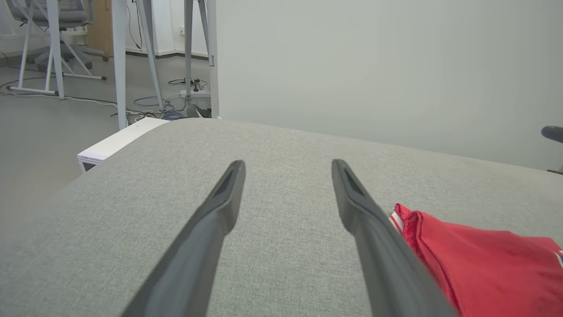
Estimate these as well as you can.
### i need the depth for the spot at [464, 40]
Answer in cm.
55.0

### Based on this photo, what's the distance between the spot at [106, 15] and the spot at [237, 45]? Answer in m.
2.484

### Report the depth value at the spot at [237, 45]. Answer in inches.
26.5

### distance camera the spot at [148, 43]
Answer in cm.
124.0

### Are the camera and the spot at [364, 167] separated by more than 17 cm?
Yes.

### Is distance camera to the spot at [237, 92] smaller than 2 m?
Yes.

